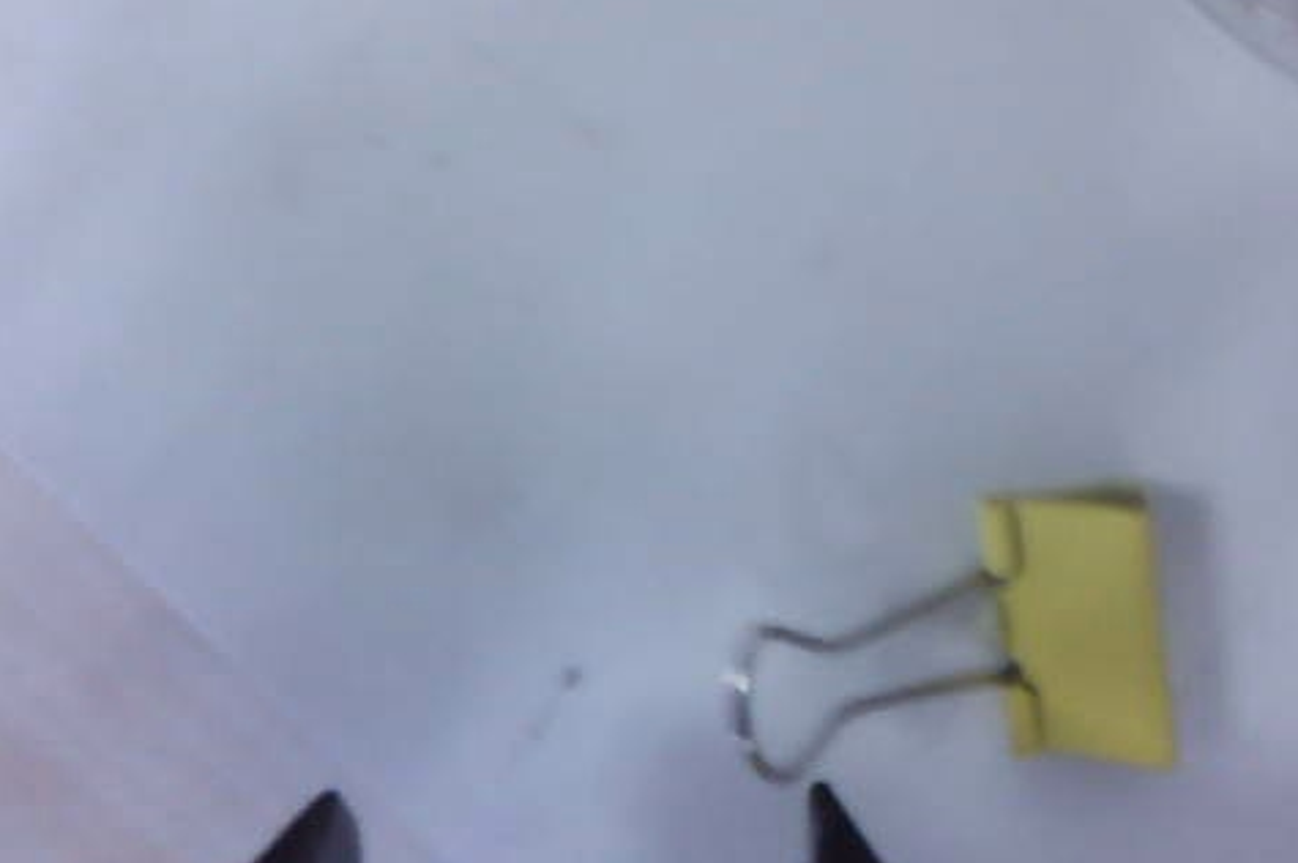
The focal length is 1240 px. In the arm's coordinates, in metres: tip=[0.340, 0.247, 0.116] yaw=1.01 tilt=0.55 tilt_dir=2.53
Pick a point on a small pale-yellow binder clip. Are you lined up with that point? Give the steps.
Small pale-yellow binder clip: at (1069, 558)
Where the gripper would land: (616, 679)
Error right in the image ≈ 0.045 m
Error up in the image ≈ 0.014 m
Image right, in the arm's axes = (cos(yaw), sin(yaw)) = (cos(1.01), sin(1.01)) = (0.532, 0.847)
Image up, in the arm's axes = (-sin(yaw), cos(yaw)) = (-0.847, 0.532)
Move = error right × image right + error up × image up = 0.045 × (0.532, 0.847) + 0.014 × (-0.847, 0.532) = (0.012, 0.046) m
New position = tip + move = (0.340, 0.247) + (0.012, 0.046) = (0.352, 0.293) m
Length of the move = √(0.012² + 0.046²) = 0.048 m
Lined up (within 0.02 m)? 0.048 ≥ 0.02, so no
